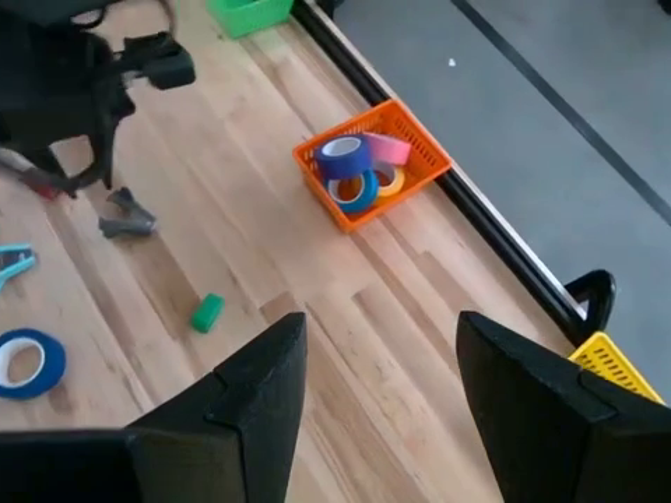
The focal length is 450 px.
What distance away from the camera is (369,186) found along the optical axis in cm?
50.6

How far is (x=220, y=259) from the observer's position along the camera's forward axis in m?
0.499

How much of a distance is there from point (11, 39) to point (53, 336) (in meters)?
0.301

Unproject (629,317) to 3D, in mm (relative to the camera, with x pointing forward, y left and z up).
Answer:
(1504, -1000, -226)

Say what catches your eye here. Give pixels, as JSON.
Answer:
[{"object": "orange bin", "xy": [418, 176]}]

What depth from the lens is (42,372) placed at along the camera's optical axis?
0.408 meters

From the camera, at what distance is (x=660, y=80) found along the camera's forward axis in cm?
199.8

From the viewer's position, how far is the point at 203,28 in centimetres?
62.4

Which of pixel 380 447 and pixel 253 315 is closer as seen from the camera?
pixel 380 447

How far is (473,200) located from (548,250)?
3.802ft

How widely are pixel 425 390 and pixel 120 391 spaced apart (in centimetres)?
30.3

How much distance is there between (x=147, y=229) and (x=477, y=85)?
1681 mm

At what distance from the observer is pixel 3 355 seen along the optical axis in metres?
0.416

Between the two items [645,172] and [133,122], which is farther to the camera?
[645,172]

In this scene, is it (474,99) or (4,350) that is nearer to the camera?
(4,350)

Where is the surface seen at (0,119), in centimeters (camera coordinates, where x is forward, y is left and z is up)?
(25.9, 19.0, 7.5)

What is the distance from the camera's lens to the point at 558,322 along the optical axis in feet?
1.719

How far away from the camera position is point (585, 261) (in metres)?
1.567
